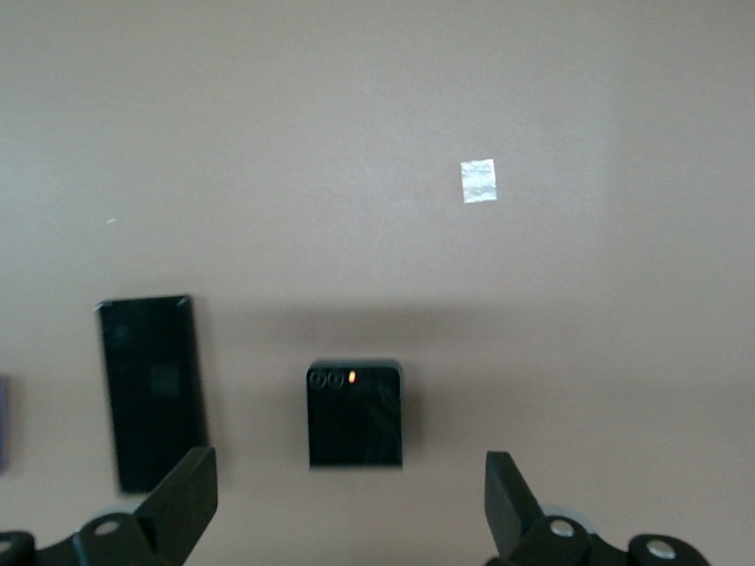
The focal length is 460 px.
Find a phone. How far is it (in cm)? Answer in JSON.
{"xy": [148, 333], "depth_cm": 34.8}
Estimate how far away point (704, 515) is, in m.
0.35
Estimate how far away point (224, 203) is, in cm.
34.4
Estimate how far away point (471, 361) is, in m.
0.35
